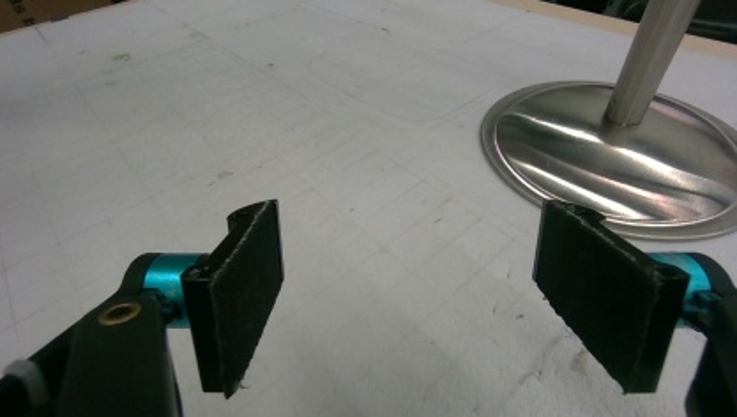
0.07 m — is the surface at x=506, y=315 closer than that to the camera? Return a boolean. false
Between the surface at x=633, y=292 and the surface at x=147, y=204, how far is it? 0.225 m
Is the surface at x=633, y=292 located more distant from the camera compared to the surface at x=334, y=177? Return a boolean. false
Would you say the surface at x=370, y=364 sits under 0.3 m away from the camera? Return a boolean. true
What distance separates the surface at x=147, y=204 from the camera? 0.213 m
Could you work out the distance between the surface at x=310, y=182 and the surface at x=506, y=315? 0.123 m
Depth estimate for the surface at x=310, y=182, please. 0.217 m
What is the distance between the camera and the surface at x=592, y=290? 0.081 m
